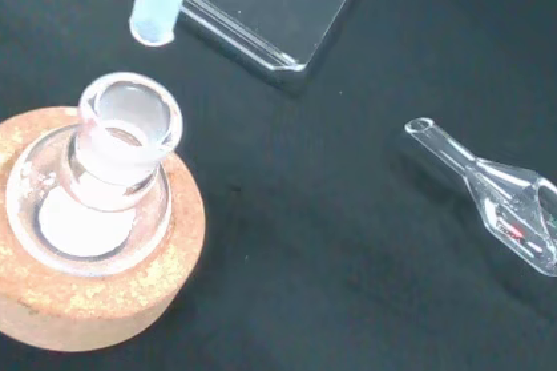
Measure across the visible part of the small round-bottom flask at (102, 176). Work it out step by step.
Real span ≈ 4.7 cm
Opposite edges: (56, 130), (163, 237)
Span in pixels = √((163 - 56)² + (237 - 130)²) = 151 px
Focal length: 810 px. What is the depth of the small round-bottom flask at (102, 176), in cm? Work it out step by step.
Depth = focal length · real span / span in pixels = 810 · 4.7 / 151 = 25.2 cm
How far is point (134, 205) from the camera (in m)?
0.254
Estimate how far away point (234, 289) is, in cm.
31.1
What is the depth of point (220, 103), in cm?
34.9
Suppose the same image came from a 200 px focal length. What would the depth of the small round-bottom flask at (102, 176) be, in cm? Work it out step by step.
Depth = focal length · real span / span in pixels = 200 · 4.7 / 151 = 6.2 cm
